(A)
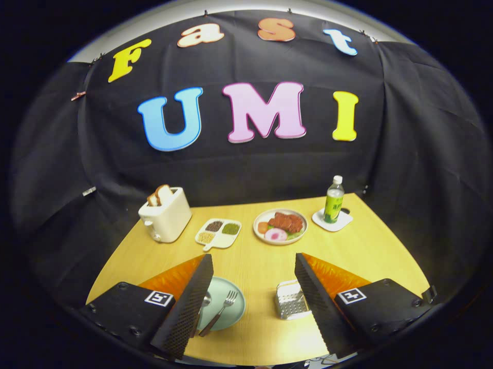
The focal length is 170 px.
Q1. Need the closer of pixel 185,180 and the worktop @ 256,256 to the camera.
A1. That's the worktop @ 256,256.

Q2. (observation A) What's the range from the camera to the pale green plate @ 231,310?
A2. Close to 0.291 meters.

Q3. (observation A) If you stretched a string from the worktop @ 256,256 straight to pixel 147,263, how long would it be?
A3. Just about 0.390 meters.

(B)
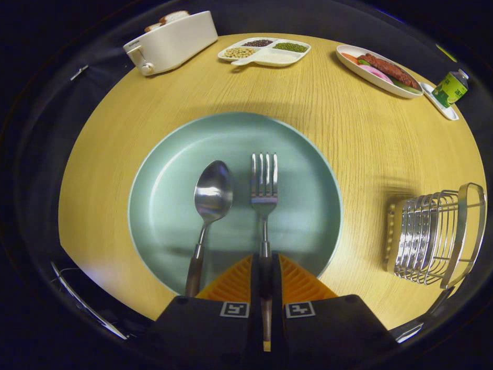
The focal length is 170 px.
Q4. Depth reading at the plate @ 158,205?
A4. Roughly 0.163 meters from the viewpoint.

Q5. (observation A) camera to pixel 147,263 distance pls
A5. Approximately 0.459 meters.

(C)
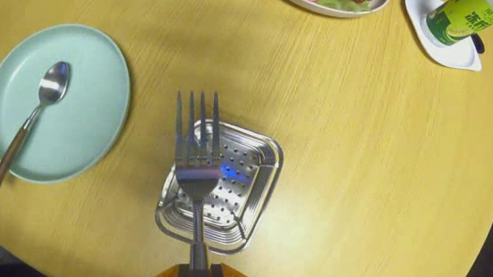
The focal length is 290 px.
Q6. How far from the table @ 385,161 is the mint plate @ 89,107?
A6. 0.344 meters

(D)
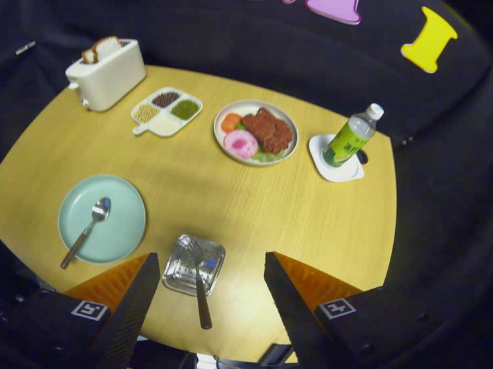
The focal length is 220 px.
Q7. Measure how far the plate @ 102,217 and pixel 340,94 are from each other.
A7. Somewhere around 0.753 meters.

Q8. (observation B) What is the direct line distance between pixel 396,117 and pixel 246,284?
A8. Approximately 0.299 meters.

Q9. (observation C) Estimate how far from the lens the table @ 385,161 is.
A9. It's roughly 0.316 meters from the lens.

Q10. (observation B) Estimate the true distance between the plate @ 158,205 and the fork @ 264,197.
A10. About 0.110 meters.

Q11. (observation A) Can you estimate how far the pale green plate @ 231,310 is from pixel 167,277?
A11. Somewhere around 0.339 meters.

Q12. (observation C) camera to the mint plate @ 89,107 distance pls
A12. Around 0.291 meters.

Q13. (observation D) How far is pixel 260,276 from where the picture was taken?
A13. It's about 0.365 meters away.

